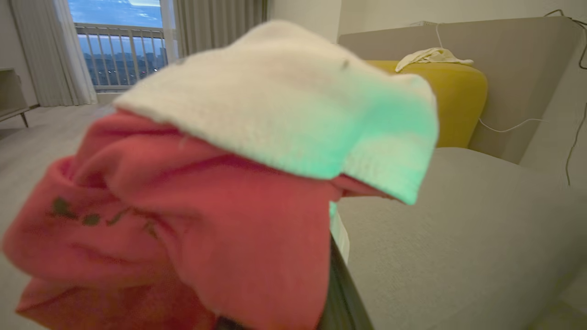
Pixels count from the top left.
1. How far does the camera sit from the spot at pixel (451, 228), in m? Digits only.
0.390
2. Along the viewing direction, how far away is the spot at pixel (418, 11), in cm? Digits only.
153.6
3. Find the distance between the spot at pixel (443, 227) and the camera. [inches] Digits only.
15.5
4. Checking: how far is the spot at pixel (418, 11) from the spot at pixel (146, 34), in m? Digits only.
3.380
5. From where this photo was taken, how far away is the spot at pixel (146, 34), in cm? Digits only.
309.7
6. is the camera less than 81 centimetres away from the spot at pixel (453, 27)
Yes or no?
No
